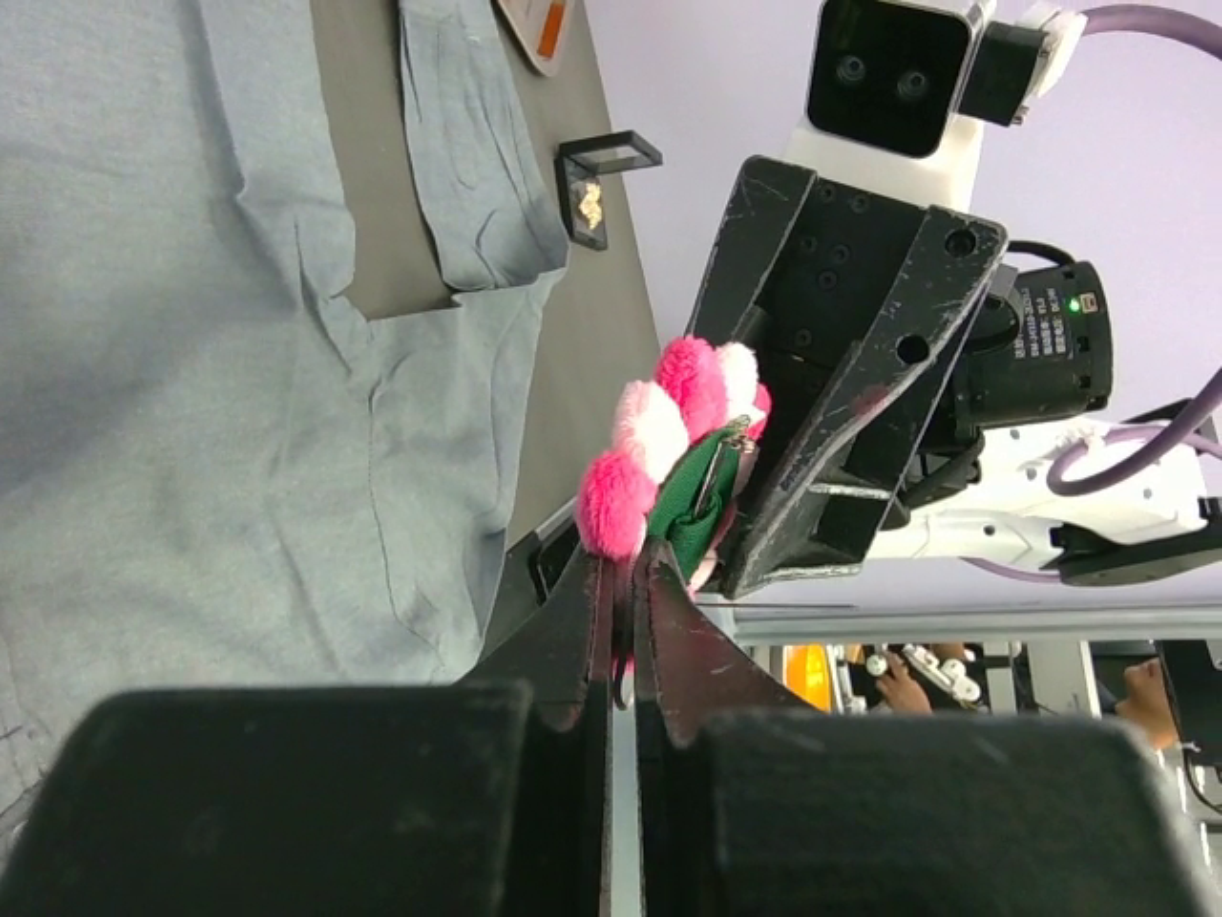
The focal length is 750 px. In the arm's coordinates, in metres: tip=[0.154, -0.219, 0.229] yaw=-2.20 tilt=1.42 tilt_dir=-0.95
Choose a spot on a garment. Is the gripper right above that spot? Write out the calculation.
Garment: at (256, 478)
Going straight down, the gripper lands at: (22, 616)
Error right in the image ~ 0.072 m
Error up in the image ~ 0.069 m
Image right, in the arm's axes = (cos(yaw), sin(yaw)) = (cos(-2.20), sin(-2.20)) = (-0.589, -0.808)
Image up, in the arm's axes = (-sin(yaw), cos(yaw)) = (0.808, -0.589)
Move = error right * image right + error up * image up = 0.072 * (-0.589, -0.808) + 0.069 * (0.808, -0.589) = (0.013, -0.099) m
New position = tip + move = (0.154, -0.219) + (0.013, -0.099) = (0.167, -0.318) m
Distance to move = sqrt(0.013**2 + (-0.099)**2) = 0.100 m
Lined up (within 0.02 m)? 0.100 >= 0.02, so no
